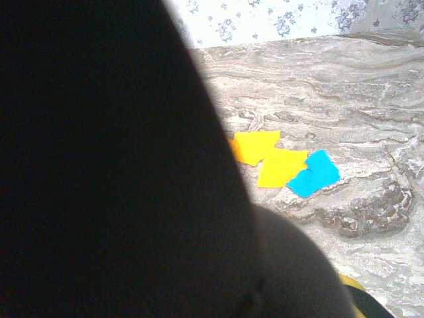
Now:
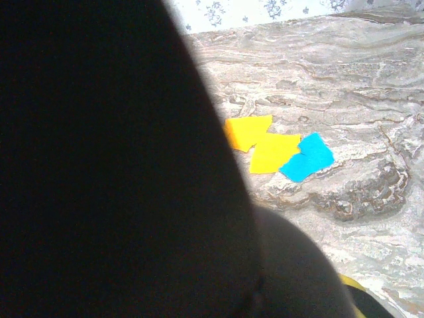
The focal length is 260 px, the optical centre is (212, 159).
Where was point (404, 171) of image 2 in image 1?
[408, 190]
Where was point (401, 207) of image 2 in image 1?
[405, 225]
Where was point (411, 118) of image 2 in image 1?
[415, 139]
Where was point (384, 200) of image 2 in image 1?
[388, 218]
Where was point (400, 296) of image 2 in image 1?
[404, 314]
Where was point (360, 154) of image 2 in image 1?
[365, 172]
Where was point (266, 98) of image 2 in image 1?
[274, 114]
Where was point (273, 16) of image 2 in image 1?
[282, 35]
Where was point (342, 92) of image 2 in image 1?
[348, 111]
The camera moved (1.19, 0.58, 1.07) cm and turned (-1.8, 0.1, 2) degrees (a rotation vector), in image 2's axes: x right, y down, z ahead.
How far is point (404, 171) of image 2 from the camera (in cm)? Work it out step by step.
In image 1: (408, 190)
Lens distortion: small
With the camera's turn undone = (408, 190) rotated by (1.8, -0.1, -2) degrees = (408, 175)
Disparity in x = 408 - 404 = 4 px, too small to triangulate
Depth by eye ≈ 29.7 cm
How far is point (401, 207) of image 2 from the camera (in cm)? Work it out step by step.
In image 1: (405, 225)
Lens distortion: small
With the camera's turn undone = (405, 225) rotated by (1.8, -0.1, -2) degrees = (405, 210)
Disparity in x = 405 - 401 = 4 px, too small to triangulate
Depth by eye ≈ 27.5 cm
